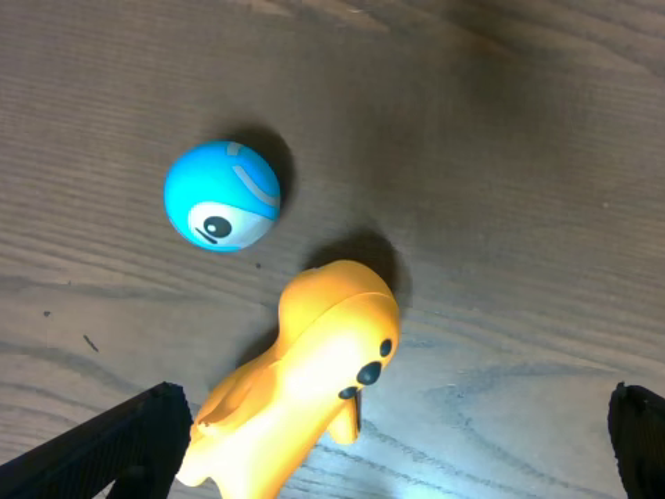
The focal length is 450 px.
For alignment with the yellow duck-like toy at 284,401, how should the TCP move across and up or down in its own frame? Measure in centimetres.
5.1 cm left; 8.3 cm down.
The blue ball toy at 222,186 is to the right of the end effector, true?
Nope.
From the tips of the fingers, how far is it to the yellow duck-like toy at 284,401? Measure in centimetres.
~13.0 cm.
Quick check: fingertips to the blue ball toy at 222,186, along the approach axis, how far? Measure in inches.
~5.5 in.
